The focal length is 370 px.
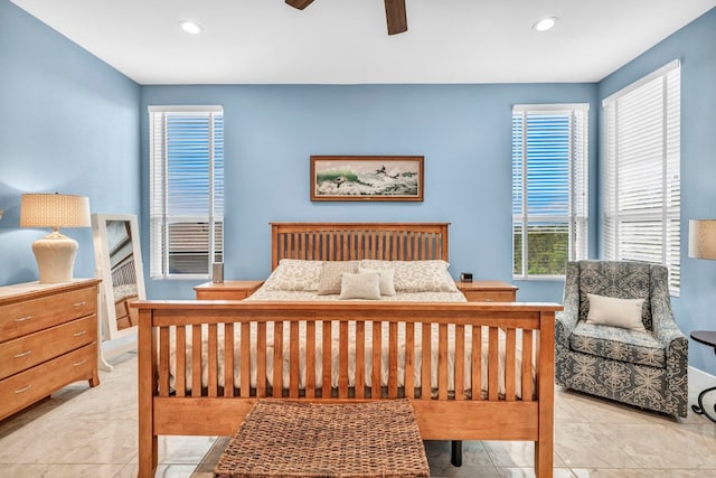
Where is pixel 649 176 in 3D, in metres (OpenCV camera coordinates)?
(2.70, -0.58, 3.46)

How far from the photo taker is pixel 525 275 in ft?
13.8

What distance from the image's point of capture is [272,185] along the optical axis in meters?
4.20

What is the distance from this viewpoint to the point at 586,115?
4.15m

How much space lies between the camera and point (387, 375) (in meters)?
1.81

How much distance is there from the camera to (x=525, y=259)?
420 centimetres

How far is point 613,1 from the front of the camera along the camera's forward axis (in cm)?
266

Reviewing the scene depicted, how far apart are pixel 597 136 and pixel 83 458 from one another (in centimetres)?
520

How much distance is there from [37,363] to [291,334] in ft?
6.35

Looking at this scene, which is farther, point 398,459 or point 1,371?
point 1,371

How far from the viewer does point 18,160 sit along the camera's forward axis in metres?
2.79

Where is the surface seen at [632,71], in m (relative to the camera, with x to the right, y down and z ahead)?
(2.67, -1.63, 3.64)

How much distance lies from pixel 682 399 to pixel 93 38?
519 centimetres

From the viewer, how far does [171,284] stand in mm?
4277

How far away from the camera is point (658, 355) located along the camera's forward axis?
2438 millimetres

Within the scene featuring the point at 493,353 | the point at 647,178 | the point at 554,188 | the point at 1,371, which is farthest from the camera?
the point at 554,188

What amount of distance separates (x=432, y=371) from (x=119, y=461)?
1.75 meters

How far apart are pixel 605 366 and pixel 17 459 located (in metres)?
3.64

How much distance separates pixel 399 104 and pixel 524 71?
51.0 inches

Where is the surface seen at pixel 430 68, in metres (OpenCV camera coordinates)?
(0.72, -1.70, 3.74)

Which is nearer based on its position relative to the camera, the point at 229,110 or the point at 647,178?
the point at 647,178

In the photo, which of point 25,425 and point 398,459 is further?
point 25,425

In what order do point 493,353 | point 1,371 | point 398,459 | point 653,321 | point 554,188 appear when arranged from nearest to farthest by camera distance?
point 398,459, point 493,353, point 1,371, point 653,321, point 554,188
